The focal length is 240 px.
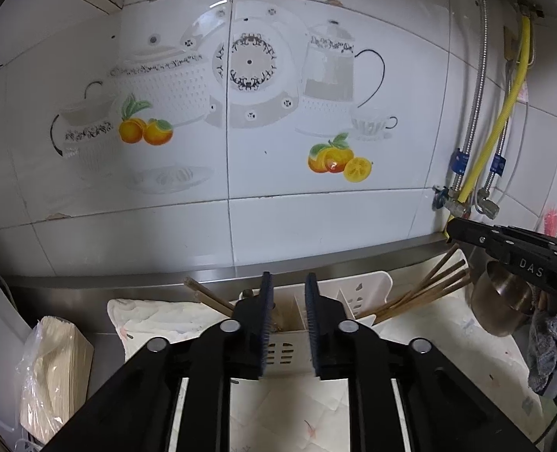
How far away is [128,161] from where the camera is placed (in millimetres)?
231

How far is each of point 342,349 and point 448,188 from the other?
1.480 feet

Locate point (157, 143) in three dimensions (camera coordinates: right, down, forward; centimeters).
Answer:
(-13.5, -9.0, 23.2)

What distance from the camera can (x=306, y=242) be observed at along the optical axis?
0.36 metres

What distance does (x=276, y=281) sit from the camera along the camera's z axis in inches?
13.59

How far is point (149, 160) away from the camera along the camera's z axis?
0.24 m

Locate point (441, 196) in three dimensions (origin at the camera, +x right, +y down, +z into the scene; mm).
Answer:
(306, -53, 375)

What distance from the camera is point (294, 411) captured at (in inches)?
10.18

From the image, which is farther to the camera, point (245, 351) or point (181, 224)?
point (181, 224)

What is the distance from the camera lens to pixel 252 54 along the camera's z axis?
20.5cm

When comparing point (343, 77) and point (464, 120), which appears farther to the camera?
point (464, 120)

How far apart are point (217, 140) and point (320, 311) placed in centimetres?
22.1

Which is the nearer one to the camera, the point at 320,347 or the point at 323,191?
the point at 320,347

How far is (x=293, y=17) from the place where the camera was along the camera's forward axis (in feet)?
0.61

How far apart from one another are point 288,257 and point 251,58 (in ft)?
0.92

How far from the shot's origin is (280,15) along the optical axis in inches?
7.24

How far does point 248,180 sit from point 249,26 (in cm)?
18.2
